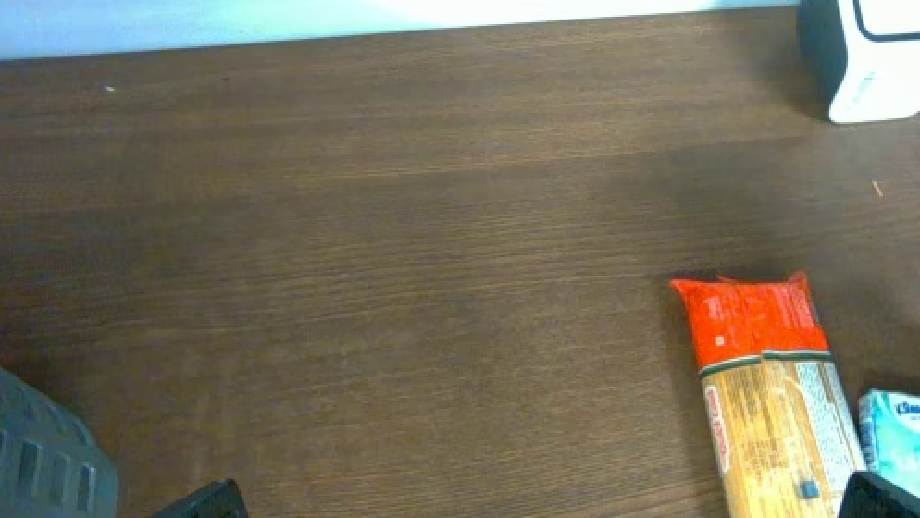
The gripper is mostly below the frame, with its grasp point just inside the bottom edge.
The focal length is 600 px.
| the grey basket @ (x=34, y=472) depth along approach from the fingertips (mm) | 121 |
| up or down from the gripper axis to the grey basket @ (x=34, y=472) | down |
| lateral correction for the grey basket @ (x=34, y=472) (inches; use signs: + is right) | -8.5 |
